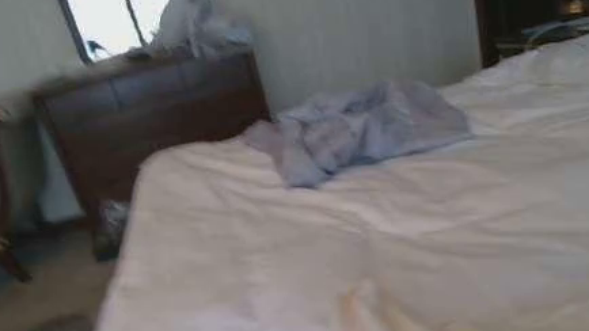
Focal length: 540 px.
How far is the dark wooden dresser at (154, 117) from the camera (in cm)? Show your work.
Actual span ≈ 113.4 cm
Edge pixels: (62, 161), (257, 70)
Span in the image = √((257 - 62)² + (161 - 70)²) = 215 px
Distance = focal length × actual span / span in the image = 540 × 113.4 / 215 = 284.8 cm
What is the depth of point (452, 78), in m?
3.634
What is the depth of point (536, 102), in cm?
117.2
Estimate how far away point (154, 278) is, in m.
0.737
